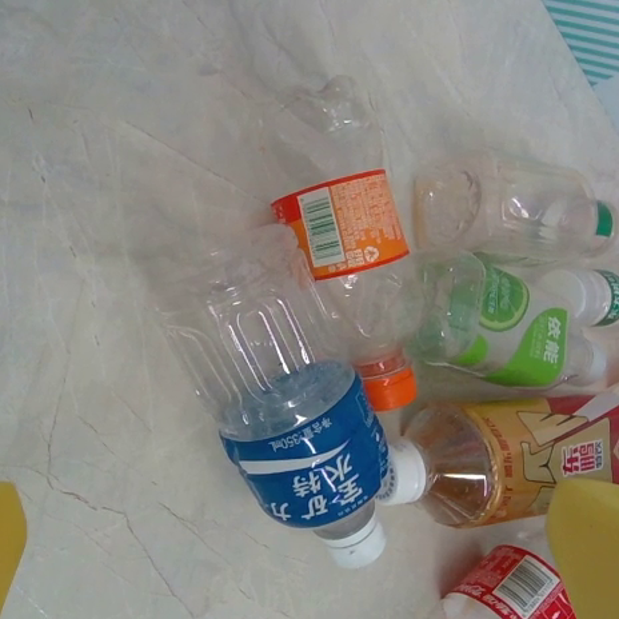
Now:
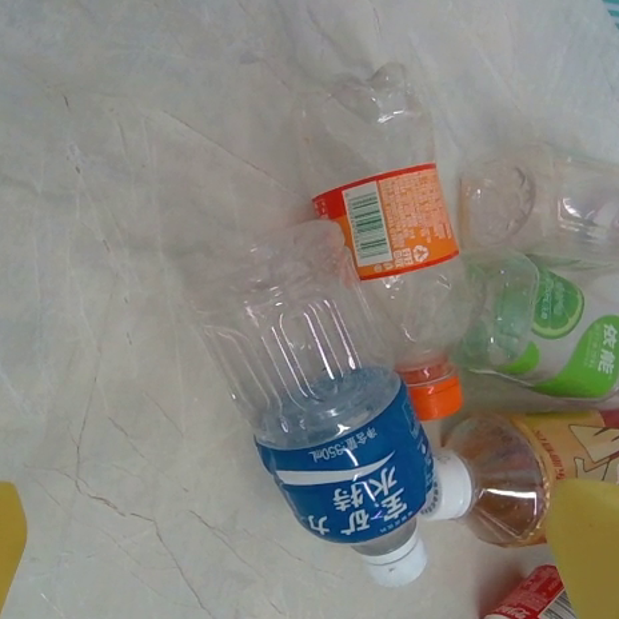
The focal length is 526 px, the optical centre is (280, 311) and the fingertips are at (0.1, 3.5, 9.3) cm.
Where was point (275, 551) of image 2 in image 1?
[242, 539]
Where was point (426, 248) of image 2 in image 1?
[376, 249]
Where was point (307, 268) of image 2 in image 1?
[262, 270]
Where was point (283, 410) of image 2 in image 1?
[243, 403]
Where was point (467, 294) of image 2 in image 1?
[418, 291]
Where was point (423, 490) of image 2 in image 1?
[378, 475]
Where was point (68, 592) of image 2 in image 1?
[42, 584]
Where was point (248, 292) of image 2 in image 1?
[208, 293]
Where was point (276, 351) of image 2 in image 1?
[235, 349]
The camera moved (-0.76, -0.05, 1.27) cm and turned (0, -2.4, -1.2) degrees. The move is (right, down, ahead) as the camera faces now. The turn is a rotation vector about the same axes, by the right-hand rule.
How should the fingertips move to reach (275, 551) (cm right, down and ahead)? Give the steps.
Same point in image 1: (242, 539)
Lens distortion: small
Without the rotation = (242, 539) rotated by (0, 2.4, 1.2) degrees = (259, 538)
Parallax in x = 259 - 275 = -16 px
Pixels from centre = 259 - 280 = -21 px
Depth = (focal length * move right - pixels from centre * move ahead) / parallax = (526 * (-0.76) - (-21) * 1.27) / (-16) = (-399.76 - (-26.67)) / (-16) = -373.09 / (-16) = 23.3 cm
Right of the camera = (x - centre x) * depth / focal length = (275 - 280) * 23.3 / 526 = -0.2 cm
Down from the camera = (y - centre y) * depth / focal length = (551 - 311) * 23.3 / 526 = 10.6 cm
Offset = (right, down, depth) - fingertips = (-0.2, 10.6, 23.3) - (0.1, 3.5, 9.3) = (-0.3, 7.1, 14.0) cm
Between the fingers? no
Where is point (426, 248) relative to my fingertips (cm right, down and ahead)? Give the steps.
Same point in image 1: (376, 249)
Lens distortion: small
Without the rotation = (376, 249) rotated by (0, 2.4, 1.2) degrees = (400, 251)
Parallax in x = 400 - 426 = -26 px
Pixels from centre = 400 - 280 = 120 px
Depth = (focal length * move right - pixels from centre * move ahead) / parallax = (526 * (-0.76) - 120 * 1.27) / (-26) = (-399.76 - 152.4) / (-26) = -552.16 / (-26) = 21.2 cm
Right of the camera = (x - centre x) * depth / focal length = (426 - 280) * 21.2 / 526 = 5.9 cm
Down from the camera = (y - centre y) * depth / focal length = (248 - 311) * 21.2 / 526 = -2.5 cm
Offset = (right, down, depth) - fingertips = (5.9, -2.5, 21.2) - (0.1, 3.5, 9.3) = (5.8, -6.0, 11.9) cm
Between the fingers? no
